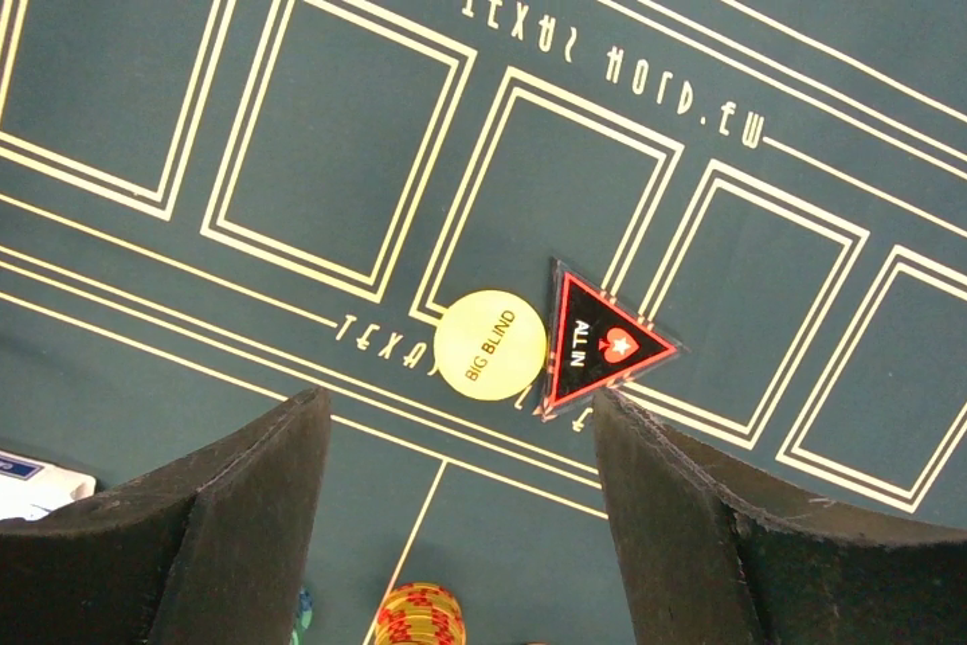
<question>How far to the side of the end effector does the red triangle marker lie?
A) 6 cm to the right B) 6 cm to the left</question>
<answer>A)</answer>
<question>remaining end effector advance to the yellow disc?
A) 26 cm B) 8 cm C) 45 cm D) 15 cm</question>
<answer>B)</answer>
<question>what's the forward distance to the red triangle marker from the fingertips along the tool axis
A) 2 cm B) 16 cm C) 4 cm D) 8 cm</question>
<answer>D)</answer>
